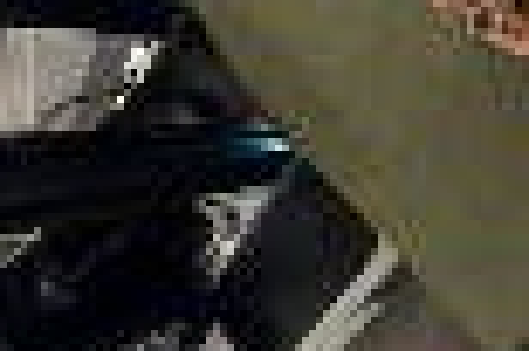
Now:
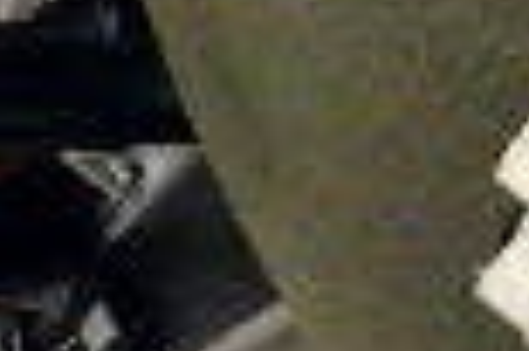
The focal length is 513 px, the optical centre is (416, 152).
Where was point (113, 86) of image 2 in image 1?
[217, 145]
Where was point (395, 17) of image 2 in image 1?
[406, 59]
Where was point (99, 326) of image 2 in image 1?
[215, 347]
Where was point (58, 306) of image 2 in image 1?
[170, 349]
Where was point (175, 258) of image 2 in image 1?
[272, 272]
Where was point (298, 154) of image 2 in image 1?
[373, 136]
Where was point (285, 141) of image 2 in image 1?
[364, 132]
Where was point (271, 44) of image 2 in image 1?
[346, 87]
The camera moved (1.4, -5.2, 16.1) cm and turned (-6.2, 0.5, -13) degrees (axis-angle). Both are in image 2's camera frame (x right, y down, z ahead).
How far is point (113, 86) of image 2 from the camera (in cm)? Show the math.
In image 1: (217, 145)
Lens distortion: too large to triangulate
Depth by eye ≈ 25.7 cm
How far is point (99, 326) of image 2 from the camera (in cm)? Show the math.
In image 1: (215, 347)
Lens distortion: too large to triangulate
Depth by eye ≈ 42.2 cm
